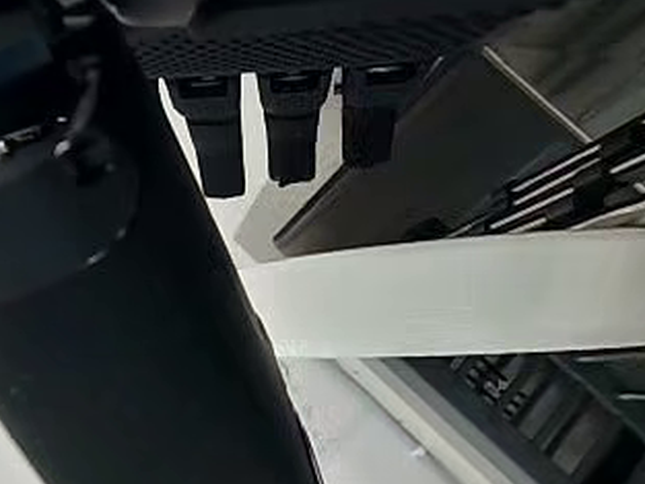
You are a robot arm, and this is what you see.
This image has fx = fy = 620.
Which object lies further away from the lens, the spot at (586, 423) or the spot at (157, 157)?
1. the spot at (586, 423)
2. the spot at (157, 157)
1
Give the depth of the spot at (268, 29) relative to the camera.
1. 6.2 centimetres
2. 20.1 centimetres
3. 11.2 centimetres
1
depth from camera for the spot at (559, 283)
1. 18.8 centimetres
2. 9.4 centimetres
1
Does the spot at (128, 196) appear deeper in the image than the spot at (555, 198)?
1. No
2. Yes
1
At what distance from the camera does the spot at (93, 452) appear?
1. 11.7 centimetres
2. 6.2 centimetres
2
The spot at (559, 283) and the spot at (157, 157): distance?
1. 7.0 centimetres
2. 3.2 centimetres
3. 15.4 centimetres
3
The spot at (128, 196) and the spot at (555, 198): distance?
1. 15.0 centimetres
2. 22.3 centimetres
2
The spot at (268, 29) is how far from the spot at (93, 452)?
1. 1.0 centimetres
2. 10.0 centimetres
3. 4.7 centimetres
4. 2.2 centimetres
3
